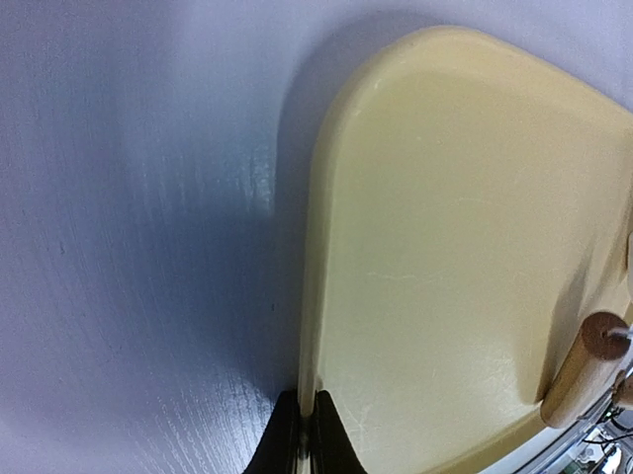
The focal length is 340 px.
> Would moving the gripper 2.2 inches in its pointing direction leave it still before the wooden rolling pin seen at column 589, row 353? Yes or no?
No.
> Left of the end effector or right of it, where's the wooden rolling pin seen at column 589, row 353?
right
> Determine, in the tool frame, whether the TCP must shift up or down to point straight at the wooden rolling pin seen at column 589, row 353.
Down.
